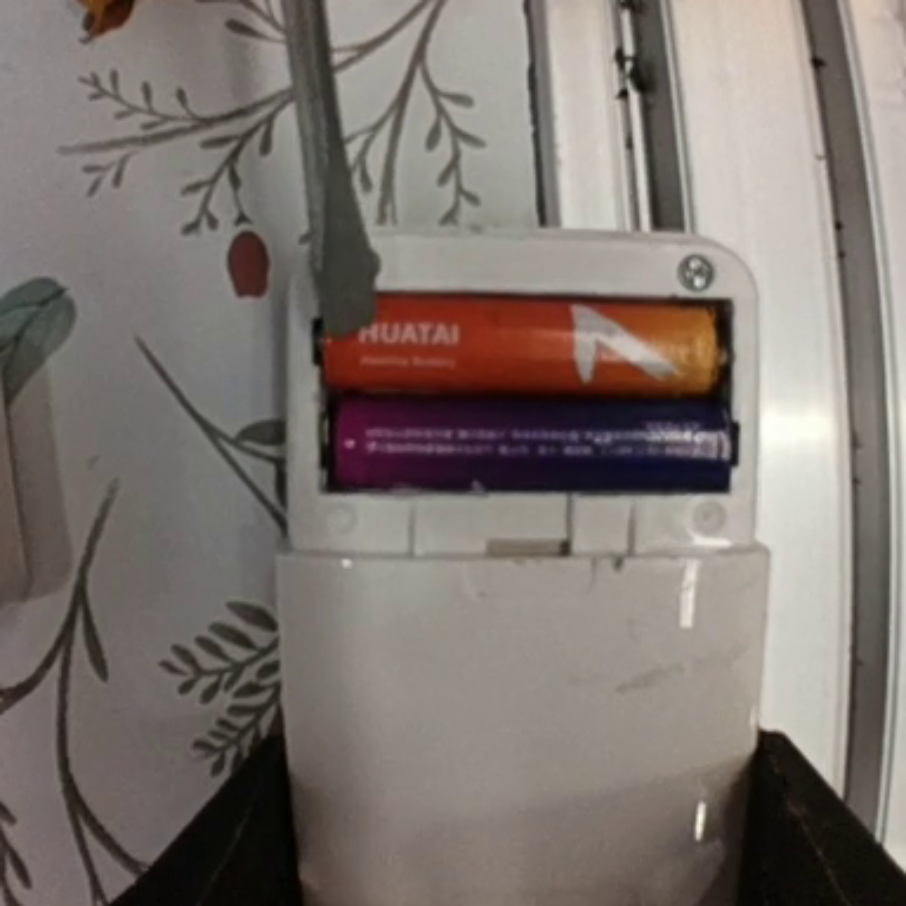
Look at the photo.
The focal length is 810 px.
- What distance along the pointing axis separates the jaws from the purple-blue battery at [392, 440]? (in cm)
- About 0.9 cm
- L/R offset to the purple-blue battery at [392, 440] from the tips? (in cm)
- Left 1.4 cm
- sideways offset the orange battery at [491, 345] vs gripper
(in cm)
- Left 0.3 cm
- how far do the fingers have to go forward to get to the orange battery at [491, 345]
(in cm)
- About 1.4 cm
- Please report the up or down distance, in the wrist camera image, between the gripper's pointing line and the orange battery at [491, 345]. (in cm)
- Up 5.3 cm
